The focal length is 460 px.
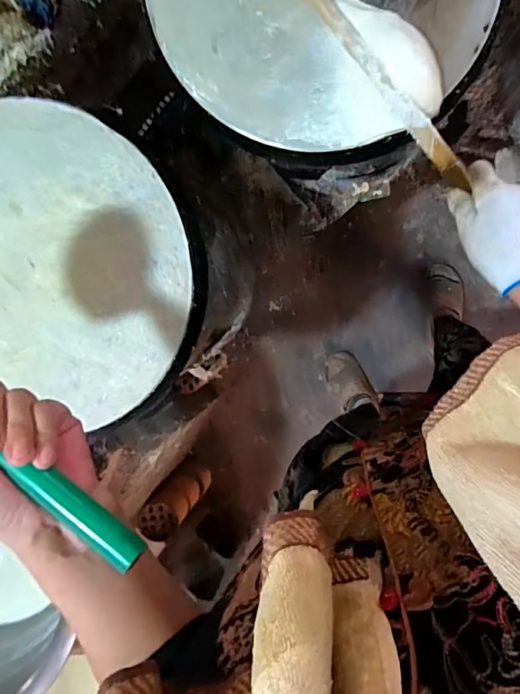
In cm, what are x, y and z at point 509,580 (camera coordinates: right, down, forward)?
(10.5, 9.5, 18.3)

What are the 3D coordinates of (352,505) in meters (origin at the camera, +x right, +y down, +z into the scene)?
(0.067, 0.106, 0.318)

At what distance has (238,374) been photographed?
4.900 feet

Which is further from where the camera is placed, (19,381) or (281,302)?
(281,302)

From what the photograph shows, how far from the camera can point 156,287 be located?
21.85 inches

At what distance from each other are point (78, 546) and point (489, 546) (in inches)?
11.04

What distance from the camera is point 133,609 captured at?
37.2 cm

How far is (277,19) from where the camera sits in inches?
18.37

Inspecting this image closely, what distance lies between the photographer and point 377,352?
1401 mm

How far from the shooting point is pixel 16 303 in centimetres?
58.9

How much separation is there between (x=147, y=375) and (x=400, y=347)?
3.235ft

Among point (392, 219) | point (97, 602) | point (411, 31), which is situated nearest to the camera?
point (97, 602)

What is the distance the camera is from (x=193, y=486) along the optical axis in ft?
4.731

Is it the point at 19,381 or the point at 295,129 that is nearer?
the point at 295,129

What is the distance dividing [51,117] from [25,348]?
268 millimetres

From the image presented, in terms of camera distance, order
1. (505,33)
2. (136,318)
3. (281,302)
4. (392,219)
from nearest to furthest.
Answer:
(136,318) < (505,33) < (392,219) < (281,302)

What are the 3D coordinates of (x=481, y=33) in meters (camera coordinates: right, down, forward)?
(0.237, -0.336, 0.427)

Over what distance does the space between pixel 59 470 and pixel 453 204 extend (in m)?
0.424

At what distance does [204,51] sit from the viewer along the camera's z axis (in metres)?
0.492

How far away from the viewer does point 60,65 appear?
2.307 ft

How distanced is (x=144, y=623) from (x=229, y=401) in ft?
3.738

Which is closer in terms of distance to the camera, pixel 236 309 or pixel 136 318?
pixel 136 318

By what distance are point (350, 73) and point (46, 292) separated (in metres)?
0.424
